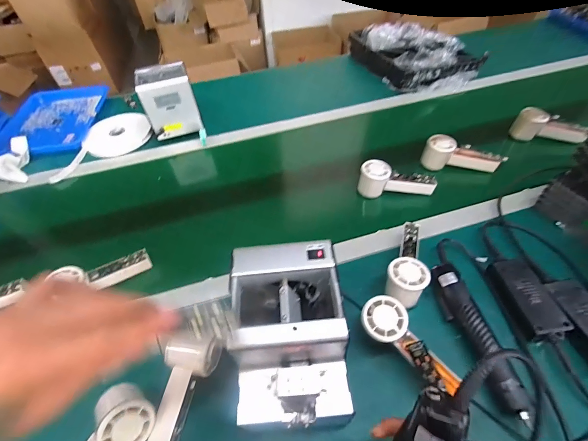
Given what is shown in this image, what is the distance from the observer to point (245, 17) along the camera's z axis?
240.3 centimetres

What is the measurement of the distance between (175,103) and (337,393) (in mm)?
735

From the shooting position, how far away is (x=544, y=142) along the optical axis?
0.709 m

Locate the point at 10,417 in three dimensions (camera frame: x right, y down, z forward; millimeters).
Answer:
(-175, 122, 185)

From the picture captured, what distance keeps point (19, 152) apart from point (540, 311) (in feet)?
3.746

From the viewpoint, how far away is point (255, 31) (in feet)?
8.123

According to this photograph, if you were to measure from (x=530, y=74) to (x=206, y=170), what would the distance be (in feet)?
3.531

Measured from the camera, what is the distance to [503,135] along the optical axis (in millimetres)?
766

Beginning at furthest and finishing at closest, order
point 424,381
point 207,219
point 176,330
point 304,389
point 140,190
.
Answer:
point 140,190 → point 207,219 → point 424,381 → point 304,389 → point 176,330

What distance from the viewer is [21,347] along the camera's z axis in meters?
0.180

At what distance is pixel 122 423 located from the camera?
33.3 centimetres

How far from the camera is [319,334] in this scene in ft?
0.985

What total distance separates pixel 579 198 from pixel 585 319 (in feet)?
0.722

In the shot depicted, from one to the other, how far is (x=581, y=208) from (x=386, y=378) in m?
0.444

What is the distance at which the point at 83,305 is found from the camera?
0.700 ft

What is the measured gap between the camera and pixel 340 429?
37.5 cm

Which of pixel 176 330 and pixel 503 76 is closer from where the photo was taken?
pixel 176 330

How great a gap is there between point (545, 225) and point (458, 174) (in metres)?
0.205

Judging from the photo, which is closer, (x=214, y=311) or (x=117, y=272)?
(x=214, y=311)

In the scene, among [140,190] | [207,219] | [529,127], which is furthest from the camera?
[140,190]

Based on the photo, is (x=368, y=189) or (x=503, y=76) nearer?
(x=368, y=189)

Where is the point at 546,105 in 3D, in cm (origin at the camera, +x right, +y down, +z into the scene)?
(99.9, -45.5, 118.8)

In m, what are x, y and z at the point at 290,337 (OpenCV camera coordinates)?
(-0.003, 0.117, 0.302)
